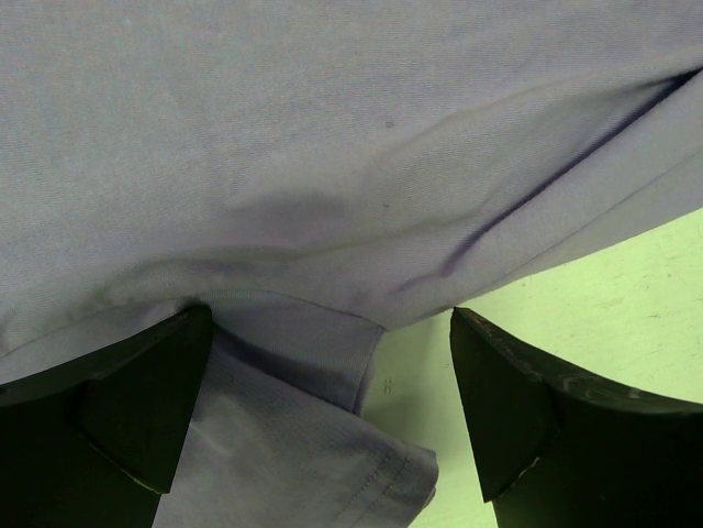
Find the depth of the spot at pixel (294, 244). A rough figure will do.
15cm
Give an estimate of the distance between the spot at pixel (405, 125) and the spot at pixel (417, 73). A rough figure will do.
2cm
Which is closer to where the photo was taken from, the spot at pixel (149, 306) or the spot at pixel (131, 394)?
the spot at pixel (131, 394)
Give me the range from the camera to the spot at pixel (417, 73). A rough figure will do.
14cm
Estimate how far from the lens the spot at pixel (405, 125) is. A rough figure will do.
14cm
